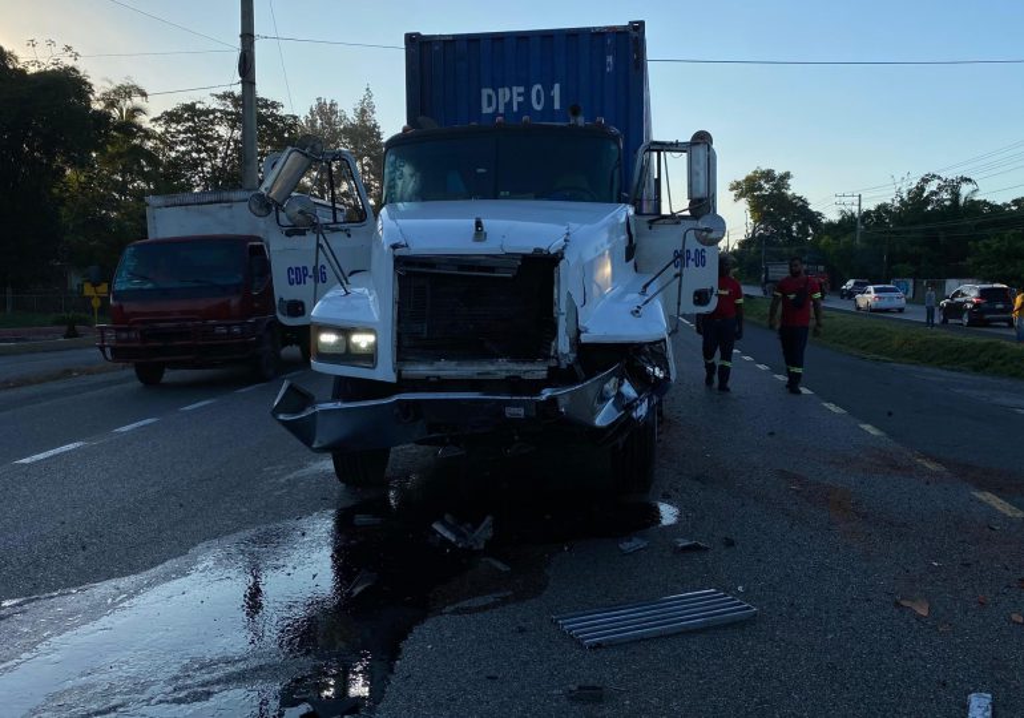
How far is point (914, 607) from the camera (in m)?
4.76
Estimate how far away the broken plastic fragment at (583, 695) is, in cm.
375.3
